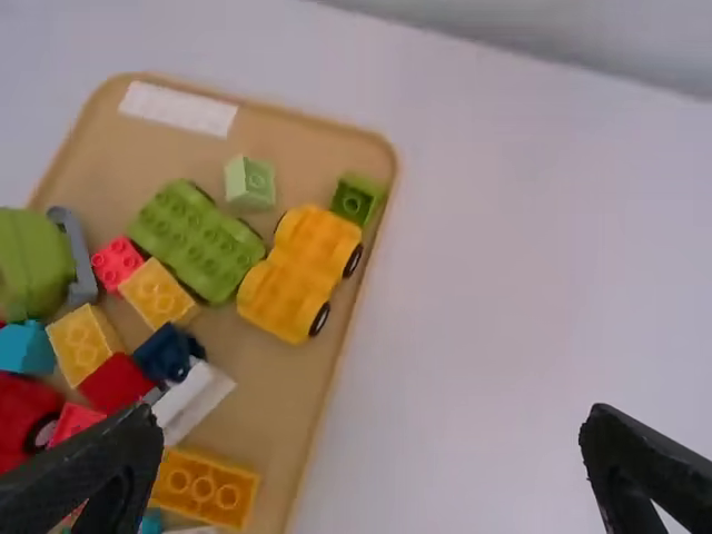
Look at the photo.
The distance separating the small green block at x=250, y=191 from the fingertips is 26cm.
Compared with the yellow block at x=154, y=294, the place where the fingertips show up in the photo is lower.
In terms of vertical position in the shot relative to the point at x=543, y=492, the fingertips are further up.
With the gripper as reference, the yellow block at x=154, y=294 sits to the left.
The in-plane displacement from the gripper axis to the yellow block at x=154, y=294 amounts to 15cm to the left and 7cm down.
